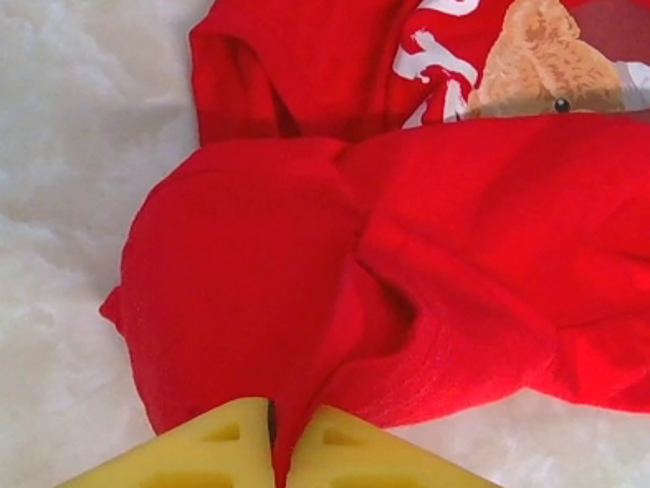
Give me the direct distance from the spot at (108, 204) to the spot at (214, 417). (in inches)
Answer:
~9.0 inches
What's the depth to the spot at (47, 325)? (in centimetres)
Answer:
~27.4 centimetres
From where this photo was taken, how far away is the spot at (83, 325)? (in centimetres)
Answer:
~27.9 centimetres
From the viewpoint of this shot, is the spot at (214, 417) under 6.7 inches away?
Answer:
Yes
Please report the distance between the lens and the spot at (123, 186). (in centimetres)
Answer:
~29.8 centimetres
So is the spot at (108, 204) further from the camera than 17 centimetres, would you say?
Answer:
Yes
